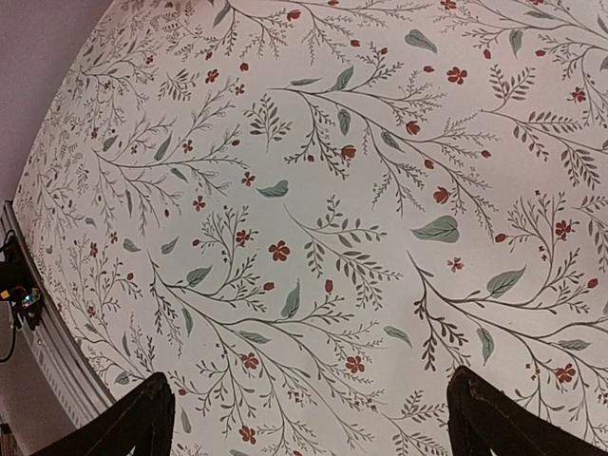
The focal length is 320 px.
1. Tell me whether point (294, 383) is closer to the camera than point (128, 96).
Yep
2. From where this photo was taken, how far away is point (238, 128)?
Around 28.1 cm
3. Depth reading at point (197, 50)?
Around 31.8 cm
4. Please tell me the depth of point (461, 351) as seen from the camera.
Around 19.8 cm
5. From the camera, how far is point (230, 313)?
Around 26.2 cm
